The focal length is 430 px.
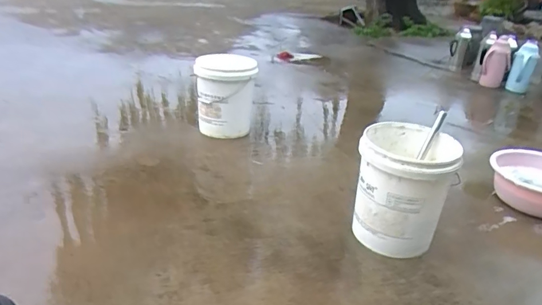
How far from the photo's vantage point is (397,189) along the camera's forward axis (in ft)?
4.18

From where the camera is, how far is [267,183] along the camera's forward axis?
1.86 m

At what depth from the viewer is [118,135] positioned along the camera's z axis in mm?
2078

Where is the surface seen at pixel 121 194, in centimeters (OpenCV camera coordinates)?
(-56.6, 15.9, 162.3)

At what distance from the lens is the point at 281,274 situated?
1.29 meters

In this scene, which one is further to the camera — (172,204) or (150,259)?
(172,204)

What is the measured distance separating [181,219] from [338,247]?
54.2 centimetres

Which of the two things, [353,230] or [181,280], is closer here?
[181,280]

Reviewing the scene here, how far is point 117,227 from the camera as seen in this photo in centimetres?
149.4

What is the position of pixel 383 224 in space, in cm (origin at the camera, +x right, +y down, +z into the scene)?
(35.3, 22.7, 135.4)

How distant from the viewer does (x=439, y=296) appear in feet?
4.03

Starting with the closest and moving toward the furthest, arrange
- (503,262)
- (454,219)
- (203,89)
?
(503,262) < (454,219) < (203,89)

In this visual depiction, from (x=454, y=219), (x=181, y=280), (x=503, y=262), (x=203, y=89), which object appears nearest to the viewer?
(x=181, y=280)

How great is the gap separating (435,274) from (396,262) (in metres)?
0.12

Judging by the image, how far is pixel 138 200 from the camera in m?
1.58

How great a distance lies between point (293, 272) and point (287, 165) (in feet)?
2.40

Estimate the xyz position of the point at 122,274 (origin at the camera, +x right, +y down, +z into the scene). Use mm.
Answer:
(-440, 364, 1277)

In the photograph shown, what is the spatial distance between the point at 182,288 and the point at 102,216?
56.8 cm

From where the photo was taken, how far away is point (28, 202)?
1547 millimetres

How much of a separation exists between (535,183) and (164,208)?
56.17 inches

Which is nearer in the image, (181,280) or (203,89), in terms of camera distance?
(181,280)

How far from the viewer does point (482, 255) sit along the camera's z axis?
4.636 feet

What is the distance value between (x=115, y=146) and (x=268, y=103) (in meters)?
1.05
